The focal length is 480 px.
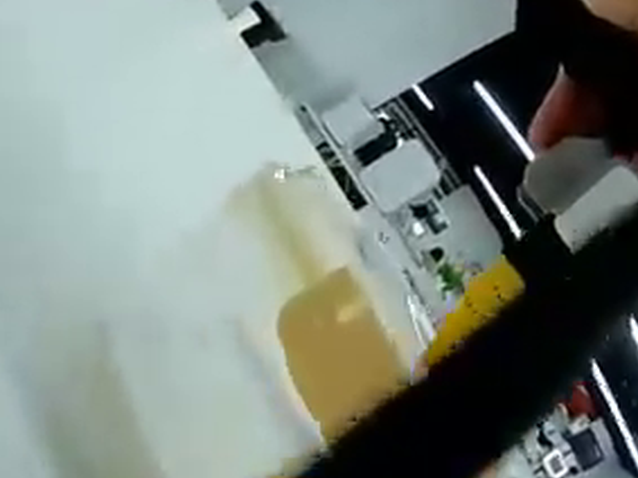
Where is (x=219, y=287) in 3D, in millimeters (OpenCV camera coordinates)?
(-45, 21, 212)

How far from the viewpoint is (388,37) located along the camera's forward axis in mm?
2956

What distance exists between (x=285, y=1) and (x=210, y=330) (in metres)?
3.28

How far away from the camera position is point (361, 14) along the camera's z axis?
9.212ft

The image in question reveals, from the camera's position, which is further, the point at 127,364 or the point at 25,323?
the point at 127,364

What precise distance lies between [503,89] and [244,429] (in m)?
5.01

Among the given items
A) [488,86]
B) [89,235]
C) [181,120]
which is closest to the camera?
[89,235]

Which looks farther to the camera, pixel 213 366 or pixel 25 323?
pixel 213 366

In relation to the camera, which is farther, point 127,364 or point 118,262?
point 118,262

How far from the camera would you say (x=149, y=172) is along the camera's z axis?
0.727ft

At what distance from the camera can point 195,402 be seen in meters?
0.14

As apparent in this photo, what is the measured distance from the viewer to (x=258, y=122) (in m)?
0.59

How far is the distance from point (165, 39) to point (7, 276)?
0.41 metres

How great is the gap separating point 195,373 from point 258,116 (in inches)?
20.41

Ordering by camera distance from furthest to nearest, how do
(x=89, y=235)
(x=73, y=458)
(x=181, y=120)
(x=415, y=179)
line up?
(x=415, y=179) > (x=181, y=120) > (x=89, y=235) > (x=73, y=458)

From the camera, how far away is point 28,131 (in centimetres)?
14.9

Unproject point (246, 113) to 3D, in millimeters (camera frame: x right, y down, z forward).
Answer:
(-88, -154, 565)

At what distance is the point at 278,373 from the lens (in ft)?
0.68

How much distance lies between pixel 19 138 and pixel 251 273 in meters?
0.15

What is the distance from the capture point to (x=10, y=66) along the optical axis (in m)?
0.16

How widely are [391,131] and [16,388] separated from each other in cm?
296.3

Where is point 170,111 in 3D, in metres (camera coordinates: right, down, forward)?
(-0.102, -0.090, 0.311)

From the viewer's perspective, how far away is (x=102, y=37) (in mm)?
283
